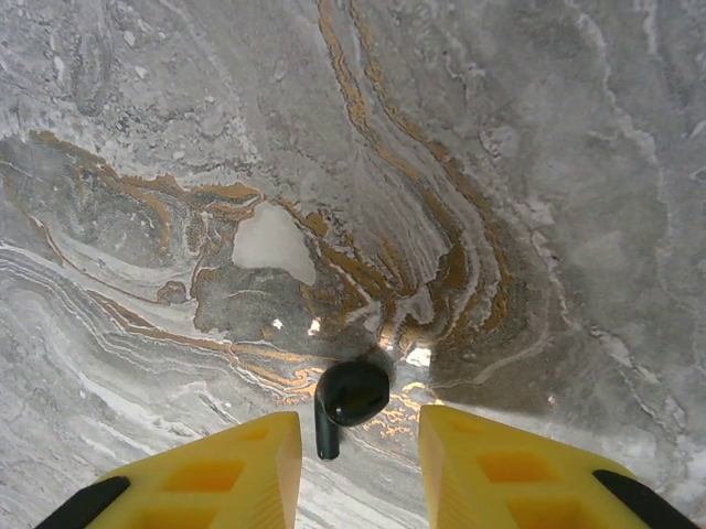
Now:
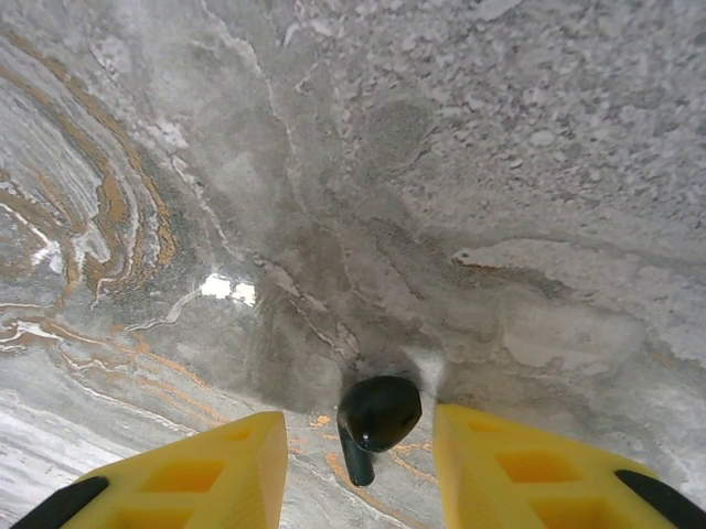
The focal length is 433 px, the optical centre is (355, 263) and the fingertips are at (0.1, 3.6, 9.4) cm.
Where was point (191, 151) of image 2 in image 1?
[555, 228]
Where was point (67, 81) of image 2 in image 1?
[445, 161]
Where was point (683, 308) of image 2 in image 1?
out of view
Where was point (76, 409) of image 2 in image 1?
[341, 459]
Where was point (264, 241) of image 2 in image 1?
[608, 314]
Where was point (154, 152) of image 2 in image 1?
[515, 227]
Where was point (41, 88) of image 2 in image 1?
[415, 167]
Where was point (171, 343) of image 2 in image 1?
[470, 403]
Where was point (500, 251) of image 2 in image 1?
out of view
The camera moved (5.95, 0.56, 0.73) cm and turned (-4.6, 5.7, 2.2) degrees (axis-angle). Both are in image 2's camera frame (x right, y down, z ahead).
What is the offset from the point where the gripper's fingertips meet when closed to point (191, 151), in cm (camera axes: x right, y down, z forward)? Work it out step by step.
Same point in image 1: (555, 228)
Lens distortion: small
Corrected for the turn = (555, 228) rotated by (4.6, -5.7, -2.2) degrees = (505, 188)
Shift in x = 505 - 191 = 314 px
Pixels from centre = 505 - 355 = 150 px
Depth = (focal length * move right - pixels from centre * move ahead) / shift = (433 * 5.95 - 150 * 0.73) / 314 = (2576.35 - 109.5) / 314 = 2466.85 / 314 = 7.9 cm
Right of the camera = (x - centre x) * depth / focal length = (191 - 355) * 7.9 / 433 = -3.0 cm
Down from the camera = (y - centre y) * depth / focal length = (151 - 263) * 7.9 / 433 = -2.0 cm
Offset = (right, down, depth) - fingertips = (-3.0, -2.0, 7.9) - (0.1, 3.6, 9.4) = (-3.1, -5.6, -1.5) cm
Between the fingers? no
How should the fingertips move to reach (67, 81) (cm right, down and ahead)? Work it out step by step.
Same point in image 1: (445, 161)
Lens distortion: small
Corrected for the turn = (445, 161) rotated by (4.6, -5.7, -2.2) degrees = (398, 123)
Shift in x = 398 - 67 = 331 px
Pixels from centre = 398 - 355 = 43 px
Depth = (focal length * move right - pixels from centre * move ahead) / shift = (433 * 5.95 - 43 * 0.73) / 331 = (2576.35 - 31.39) / 331 = 2544.96 / 331 = 7.7 cm
Right of the camera = (x - centre x) * depth / focal length = (67 - 355) * 7.7 / 433 = -5.1 cm
Down from the camera = (y - centre y) * depth / focal length = (81 - 263) * 7.7 / 433 = -3.2 cm
Offset = (right, down, depth) - fingertips = (-5.1, -3.2, 7.7) - (0.1, 3.6, 9.4) = (-5.2, -6.8, -1.7) cm
Between the fingers? no
